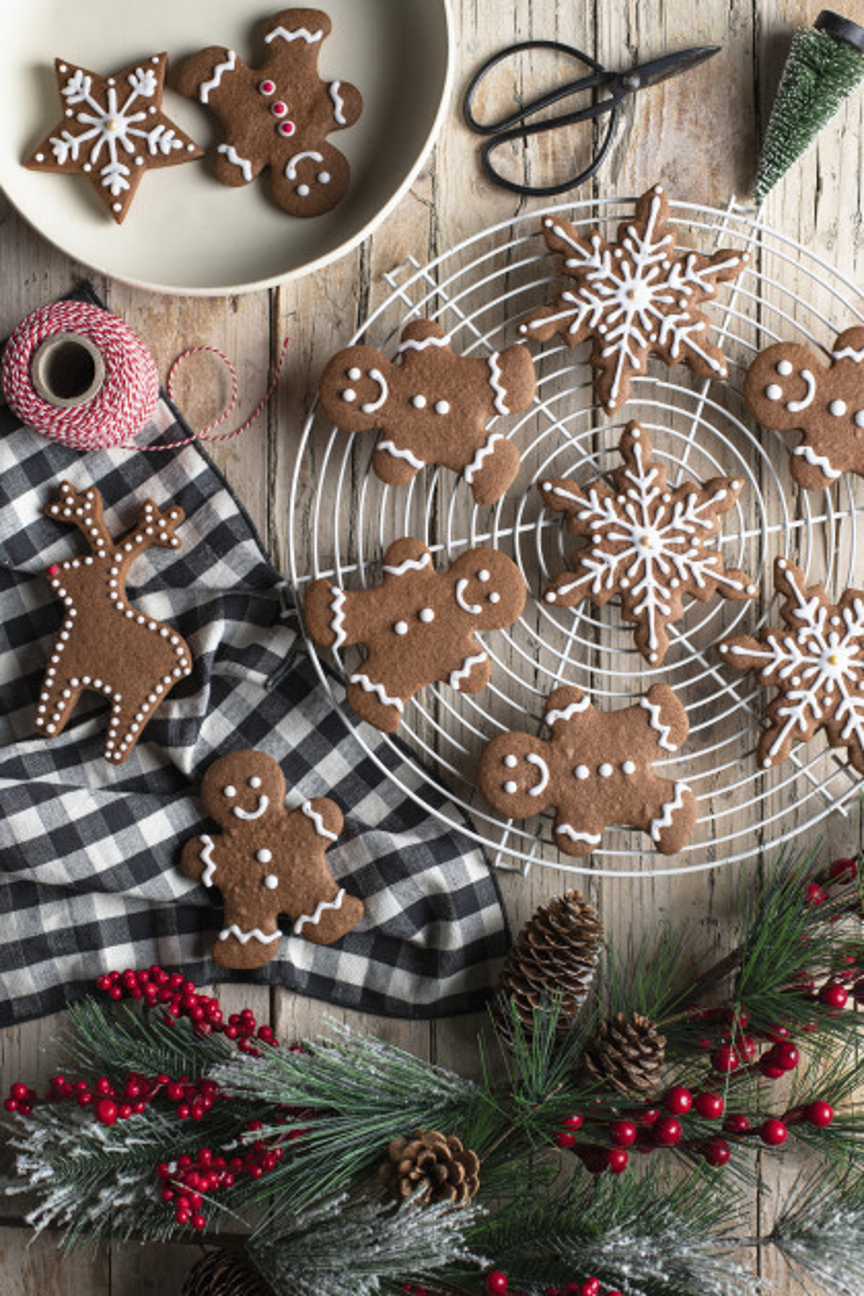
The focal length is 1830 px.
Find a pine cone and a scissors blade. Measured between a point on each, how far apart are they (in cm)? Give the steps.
Pine cone: at (552, 961), depth: about 82.2 cm
Scissors blade: at (667, 66), depth: about 85.6 cm
Difference across the image: about 41.6 cm
Depth difference = 85.6 - 82.2 = 3.4 cm
Total distance = sqrt(difference across the image^2 + depth difference^2) = sqrt(41.6^2 + 3.4^2) = 41.7 cm
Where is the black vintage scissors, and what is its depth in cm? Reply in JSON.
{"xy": [566, 91], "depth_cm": 86.4}
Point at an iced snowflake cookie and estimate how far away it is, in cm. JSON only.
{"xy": [644, 542], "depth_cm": 83.8}
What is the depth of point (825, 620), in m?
0.847
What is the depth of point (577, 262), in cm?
84.4
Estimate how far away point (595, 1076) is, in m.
0.816
